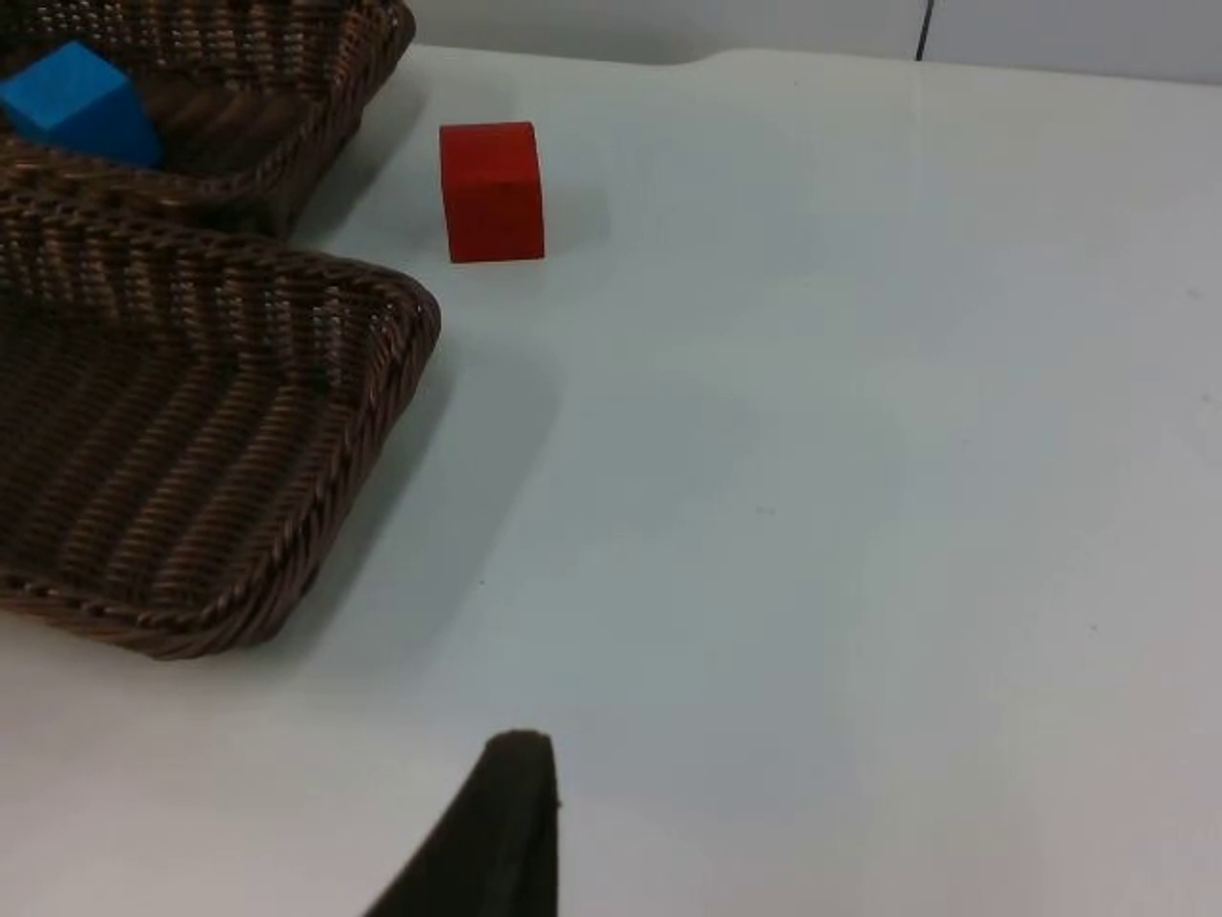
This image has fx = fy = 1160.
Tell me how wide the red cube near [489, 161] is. roughly 1.9 inches
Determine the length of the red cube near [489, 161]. roughly 2.6 inches
